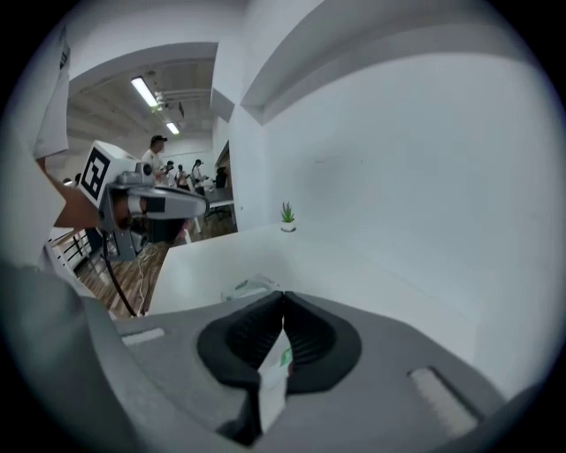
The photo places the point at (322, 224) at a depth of 54.4 cm.
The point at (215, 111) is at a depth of 90.1 cm.
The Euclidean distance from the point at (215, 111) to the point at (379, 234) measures 149.9 cm.
